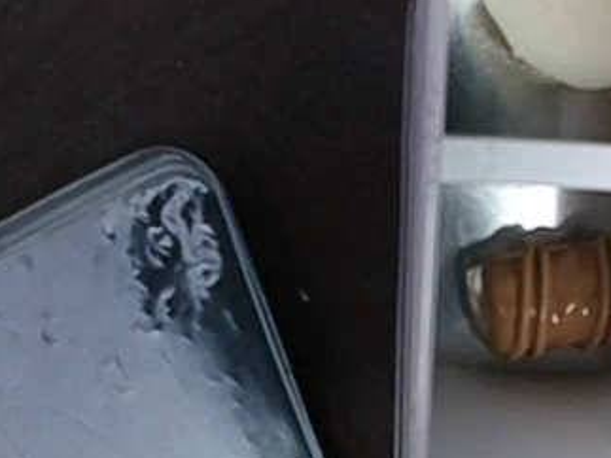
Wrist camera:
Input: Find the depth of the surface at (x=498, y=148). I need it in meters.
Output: 0.070 m
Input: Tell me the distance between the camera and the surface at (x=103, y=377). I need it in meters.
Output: 0.194 m
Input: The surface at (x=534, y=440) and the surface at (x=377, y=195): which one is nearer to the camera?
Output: The surface at (x=534, y=440)
